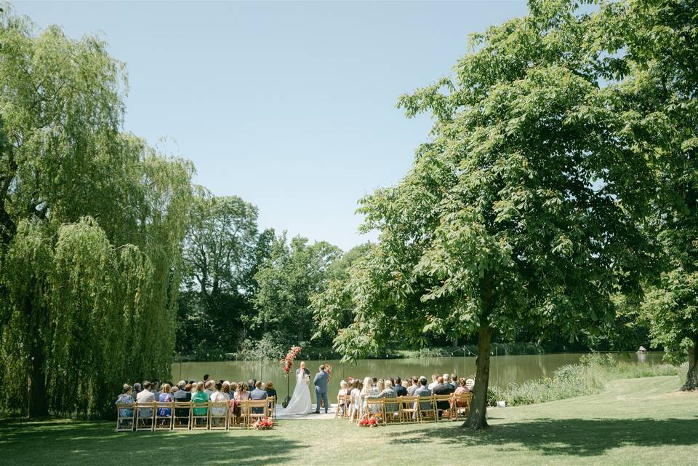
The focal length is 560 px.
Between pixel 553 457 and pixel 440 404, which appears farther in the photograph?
pixel 440 404

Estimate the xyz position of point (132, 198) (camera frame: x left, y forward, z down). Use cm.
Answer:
(698, 1803, -111)

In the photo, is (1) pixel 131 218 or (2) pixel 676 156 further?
(1) pixel 131 218

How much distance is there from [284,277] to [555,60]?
147ft

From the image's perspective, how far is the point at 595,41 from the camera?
12312mm

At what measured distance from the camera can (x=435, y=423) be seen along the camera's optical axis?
14750 millimetres

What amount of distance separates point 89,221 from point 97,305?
240cm

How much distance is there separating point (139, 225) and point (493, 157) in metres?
12.0

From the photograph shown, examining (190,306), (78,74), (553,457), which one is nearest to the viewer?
(553,457)

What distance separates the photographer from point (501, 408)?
17.7 meters

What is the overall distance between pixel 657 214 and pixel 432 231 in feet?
29.9

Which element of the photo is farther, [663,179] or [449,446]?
[663,179]

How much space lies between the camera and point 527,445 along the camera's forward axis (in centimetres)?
1048

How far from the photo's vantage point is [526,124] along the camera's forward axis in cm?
1124

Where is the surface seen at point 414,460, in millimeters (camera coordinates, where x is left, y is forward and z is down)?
(-1115, 9469, 3851)

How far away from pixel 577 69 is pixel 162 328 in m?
14.2

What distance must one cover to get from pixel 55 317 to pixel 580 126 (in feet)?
45.4

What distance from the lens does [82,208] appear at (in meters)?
16.6

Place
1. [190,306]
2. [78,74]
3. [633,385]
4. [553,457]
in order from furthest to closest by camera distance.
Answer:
[190,306], [633,385], [78,74], [553,457]

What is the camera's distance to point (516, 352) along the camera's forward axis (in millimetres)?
55781

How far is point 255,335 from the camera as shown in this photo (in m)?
58.4

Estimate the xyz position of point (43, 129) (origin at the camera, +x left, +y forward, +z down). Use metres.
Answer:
(8.70, 15.89, -2.95)

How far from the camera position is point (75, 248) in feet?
49.0
